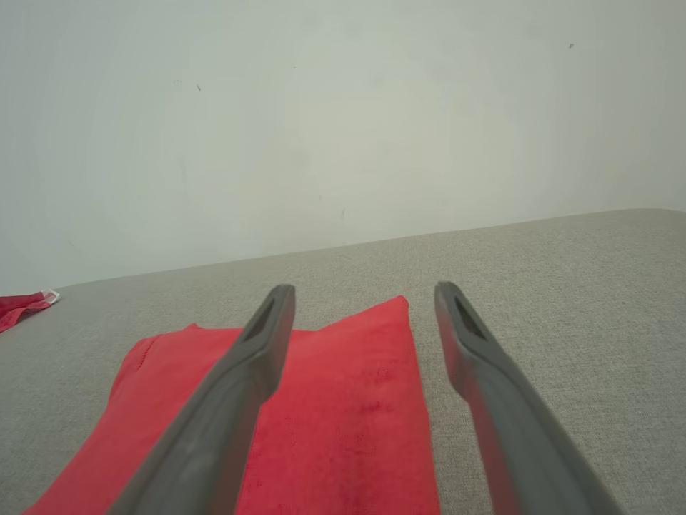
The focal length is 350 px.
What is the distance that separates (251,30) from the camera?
55.7 centimetres

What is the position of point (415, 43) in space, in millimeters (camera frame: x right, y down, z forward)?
(107, -311, 519)

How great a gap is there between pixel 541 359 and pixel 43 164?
0.90m

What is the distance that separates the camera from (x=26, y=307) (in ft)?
1.66

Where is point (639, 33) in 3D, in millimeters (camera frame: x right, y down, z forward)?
(411, -314, 452)

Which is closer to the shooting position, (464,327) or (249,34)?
(464,327)

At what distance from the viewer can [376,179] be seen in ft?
1.99

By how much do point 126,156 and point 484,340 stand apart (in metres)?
0.76

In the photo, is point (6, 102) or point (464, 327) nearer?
point (464, 327)

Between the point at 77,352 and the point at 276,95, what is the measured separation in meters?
0.45

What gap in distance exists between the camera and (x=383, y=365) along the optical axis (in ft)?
0.65

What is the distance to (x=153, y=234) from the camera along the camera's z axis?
0.73 metres

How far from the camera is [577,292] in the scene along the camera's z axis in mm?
272

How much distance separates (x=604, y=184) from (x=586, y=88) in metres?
0.15

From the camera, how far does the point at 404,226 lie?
2.060 ft

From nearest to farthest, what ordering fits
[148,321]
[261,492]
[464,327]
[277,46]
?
[464,327]
[261,492]
[148,321]
[277,46]

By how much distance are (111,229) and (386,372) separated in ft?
2.46

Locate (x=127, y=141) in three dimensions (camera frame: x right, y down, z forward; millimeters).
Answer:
(-380, -205, 666)

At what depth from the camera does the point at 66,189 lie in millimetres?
731

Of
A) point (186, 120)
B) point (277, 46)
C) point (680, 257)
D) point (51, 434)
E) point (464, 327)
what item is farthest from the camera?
point (186, 120)

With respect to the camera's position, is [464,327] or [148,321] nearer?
[464,327]

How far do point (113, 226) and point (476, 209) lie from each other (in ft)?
2.32

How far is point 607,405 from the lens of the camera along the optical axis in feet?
0.59
